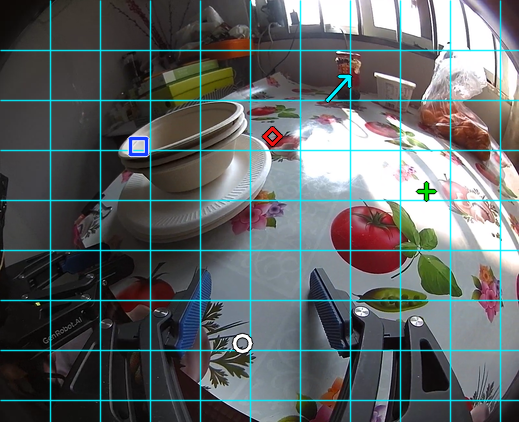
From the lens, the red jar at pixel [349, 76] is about 36.1 centimetres away.
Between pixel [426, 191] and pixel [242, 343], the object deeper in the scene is pixel [426, 191].
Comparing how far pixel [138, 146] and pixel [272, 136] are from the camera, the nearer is pixel [138, 146].
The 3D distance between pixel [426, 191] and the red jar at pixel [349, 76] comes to 38.2 centimetres.
